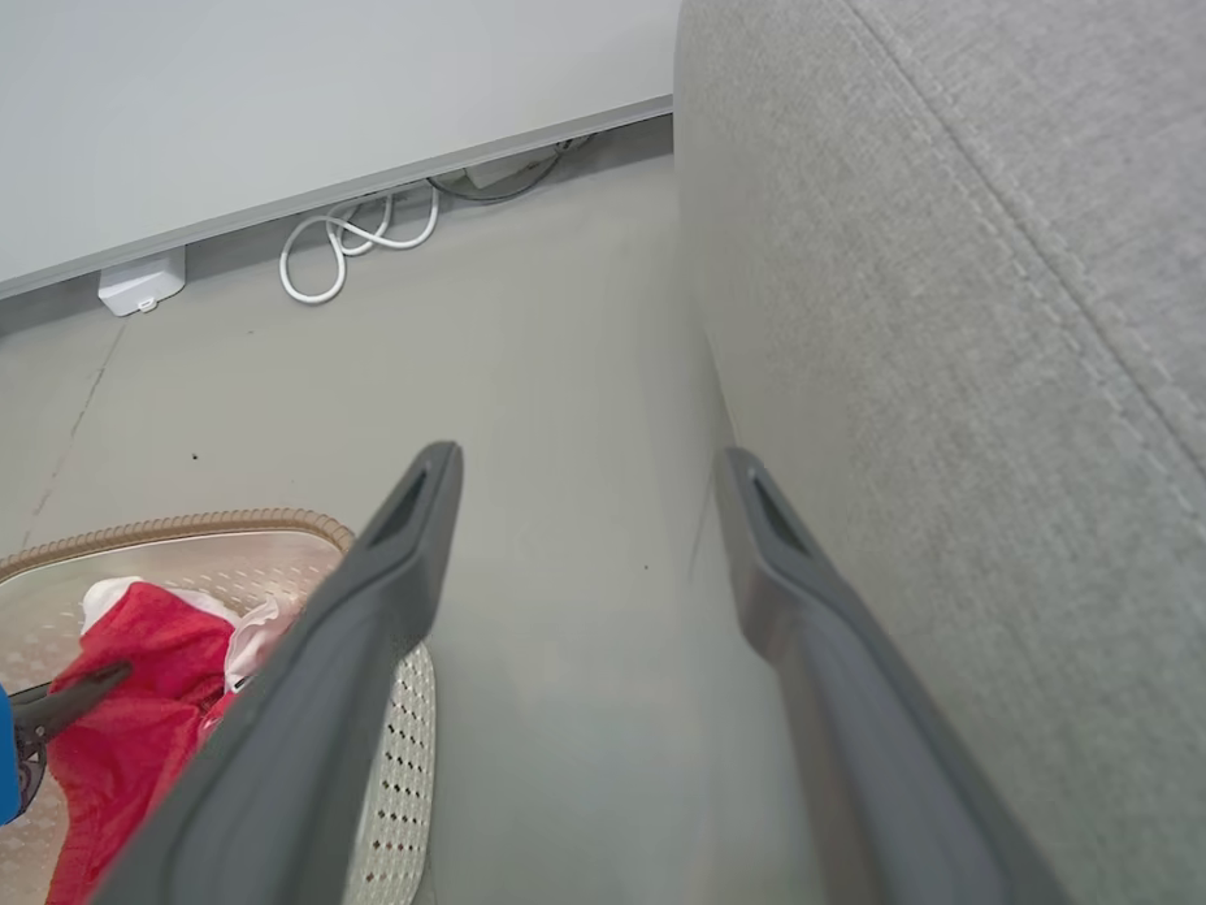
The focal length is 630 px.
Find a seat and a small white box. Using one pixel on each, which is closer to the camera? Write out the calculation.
Seat: at (1067, 358), depth ≈ 11.5 cm
Small white box: at (139, 286), depth ≈ 74.8 cm
Depths: 11.5 < 74.8
Closer to the camera: seat
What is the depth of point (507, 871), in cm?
36.9
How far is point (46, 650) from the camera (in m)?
0.395
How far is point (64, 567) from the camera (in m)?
0.371
